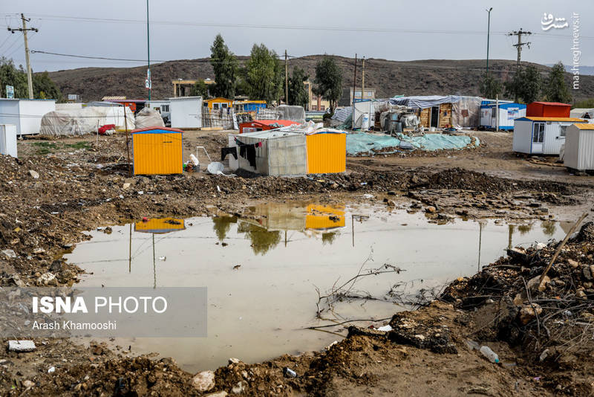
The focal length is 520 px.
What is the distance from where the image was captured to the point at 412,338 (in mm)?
6520

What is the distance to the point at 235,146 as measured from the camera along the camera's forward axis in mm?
21984

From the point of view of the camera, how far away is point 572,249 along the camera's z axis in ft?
28.2

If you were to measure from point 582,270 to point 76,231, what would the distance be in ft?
33.7

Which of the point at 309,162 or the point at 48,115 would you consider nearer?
the point at 309,162

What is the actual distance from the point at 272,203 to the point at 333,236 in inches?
162

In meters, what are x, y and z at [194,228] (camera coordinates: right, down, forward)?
(-2.59, 0.76, 13.28)

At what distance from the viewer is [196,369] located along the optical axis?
6.44m

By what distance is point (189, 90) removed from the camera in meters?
72.9

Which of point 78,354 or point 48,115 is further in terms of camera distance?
point 48,115

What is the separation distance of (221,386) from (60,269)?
527cm

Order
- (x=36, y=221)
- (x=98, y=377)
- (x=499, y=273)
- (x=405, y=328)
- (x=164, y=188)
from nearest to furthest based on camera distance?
(x=98, y=377) → (x=405, y=328) → (x=499, y=273) → (x=36, y=221) → (x=164, y=188)

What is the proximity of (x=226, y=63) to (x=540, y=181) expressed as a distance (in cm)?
4026

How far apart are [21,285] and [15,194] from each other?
8.07m

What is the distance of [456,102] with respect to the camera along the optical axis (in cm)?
4000

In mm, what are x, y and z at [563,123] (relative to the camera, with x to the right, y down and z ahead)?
(13019, -3676, 25484)

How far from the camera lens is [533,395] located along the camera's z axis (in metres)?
5.25

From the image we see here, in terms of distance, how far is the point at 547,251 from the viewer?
8.62 meters

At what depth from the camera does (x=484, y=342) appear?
6738 mm

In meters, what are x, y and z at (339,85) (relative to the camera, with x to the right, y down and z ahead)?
(5.35, -14.10, 65.50)

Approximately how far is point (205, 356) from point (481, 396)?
135 inches

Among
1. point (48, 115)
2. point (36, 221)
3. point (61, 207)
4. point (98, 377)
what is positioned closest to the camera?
point (98, 377)

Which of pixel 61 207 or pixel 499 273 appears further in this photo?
pixel 61 207
